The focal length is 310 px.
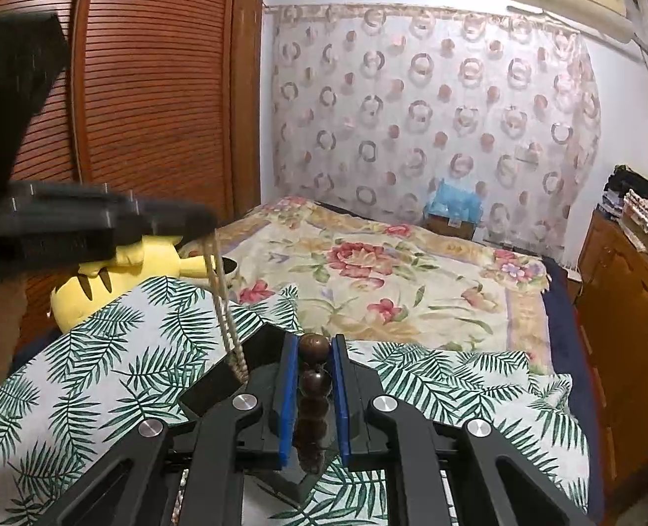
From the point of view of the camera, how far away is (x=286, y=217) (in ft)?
4.630

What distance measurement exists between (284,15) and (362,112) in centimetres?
102.5

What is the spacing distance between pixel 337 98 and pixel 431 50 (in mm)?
737

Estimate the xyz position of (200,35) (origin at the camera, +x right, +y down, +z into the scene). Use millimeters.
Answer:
(-491, -927, 910)

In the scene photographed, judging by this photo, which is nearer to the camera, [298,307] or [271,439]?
[271,439]

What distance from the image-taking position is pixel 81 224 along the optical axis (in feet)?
0.275

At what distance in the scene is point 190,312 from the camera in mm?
407

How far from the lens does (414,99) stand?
1701 mm

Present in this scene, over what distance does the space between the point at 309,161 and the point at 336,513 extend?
2233mm

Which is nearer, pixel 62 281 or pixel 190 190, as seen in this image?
pixel 62 281

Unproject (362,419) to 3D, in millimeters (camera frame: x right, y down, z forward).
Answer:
(11, 42, 75)

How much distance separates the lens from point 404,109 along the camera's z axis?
5.762 ft

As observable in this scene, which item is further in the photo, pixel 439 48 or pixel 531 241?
pixel 531 241

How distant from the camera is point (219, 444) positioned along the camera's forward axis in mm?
60

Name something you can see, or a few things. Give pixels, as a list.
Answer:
- dark wooden bead bracelet (315,381)

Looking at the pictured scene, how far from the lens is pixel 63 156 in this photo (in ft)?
2.101

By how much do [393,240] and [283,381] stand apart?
1.246m

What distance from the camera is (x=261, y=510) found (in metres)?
0.186
